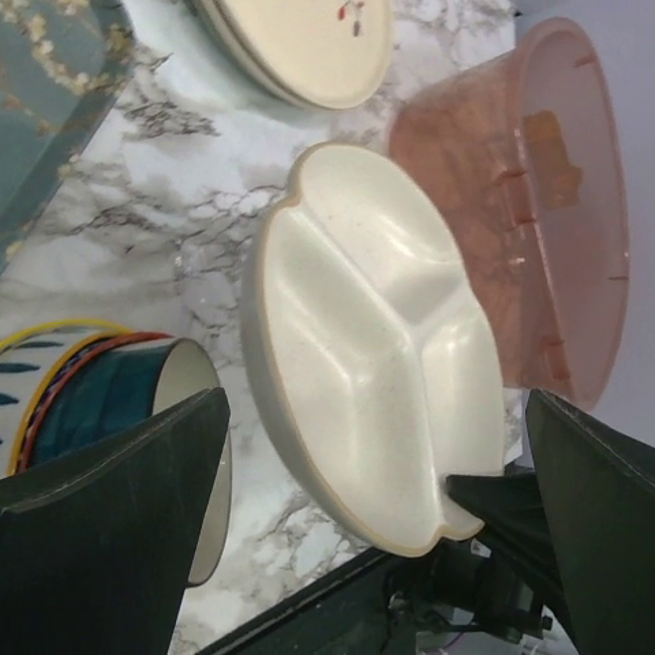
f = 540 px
Is the cream three-section plate seen at <369, 341> positioned less than 2 inches from the arm's fingertips? True or false? false
